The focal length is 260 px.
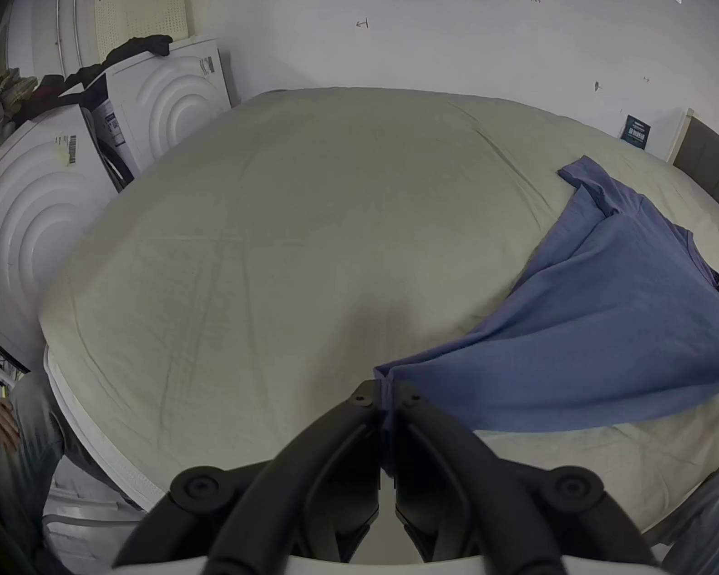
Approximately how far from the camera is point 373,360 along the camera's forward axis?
18.7cm

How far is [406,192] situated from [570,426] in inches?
11.70

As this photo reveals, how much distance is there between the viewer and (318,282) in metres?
0.234

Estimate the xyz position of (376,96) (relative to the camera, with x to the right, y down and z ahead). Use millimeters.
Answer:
(38, -577, 642)

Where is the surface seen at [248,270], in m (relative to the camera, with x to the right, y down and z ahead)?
(-0.113, -0.016, 0.250)

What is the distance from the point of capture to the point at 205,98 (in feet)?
2.383

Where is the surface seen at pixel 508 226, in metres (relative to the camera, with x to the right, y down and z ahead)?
(0.169, -0.069, 0.257)

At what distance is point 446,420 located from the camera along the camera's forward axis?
0.073m

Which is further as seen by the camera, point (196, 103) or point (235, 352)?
point (196, 103)

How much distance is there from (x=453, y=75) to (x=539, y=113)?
0.365 metres

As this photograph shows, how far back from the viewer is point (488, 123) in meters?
0.474

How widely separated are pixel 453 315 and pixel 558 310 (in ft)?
0.296

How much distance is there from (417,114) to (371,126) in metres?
0.140

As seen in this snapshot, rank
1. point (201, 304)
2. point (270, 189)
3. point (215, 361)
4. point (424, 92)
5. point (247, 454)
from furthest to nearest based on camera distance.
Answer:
point (424, 92) → point (270, 189) → point (201, 304) → point (215, 361) → point (247, 454)

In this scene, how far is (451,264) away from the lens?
0.232 meters

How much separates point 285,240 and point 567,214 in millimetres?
352

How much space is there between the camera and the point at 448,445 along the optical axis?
6.1 centimetres

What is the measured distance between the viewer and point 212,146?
1.597ft

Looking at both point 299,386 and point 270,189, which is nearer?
point 299,386

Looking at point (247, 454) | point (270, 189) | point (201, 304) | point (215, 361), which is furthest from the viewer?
point (270, 189)

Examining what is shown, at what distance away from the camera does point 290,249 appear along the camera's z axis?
262 millimetres

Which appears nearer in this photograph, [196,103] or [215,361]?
[215,361]

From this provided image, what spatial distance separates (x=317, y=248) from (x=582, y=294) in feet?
0.845
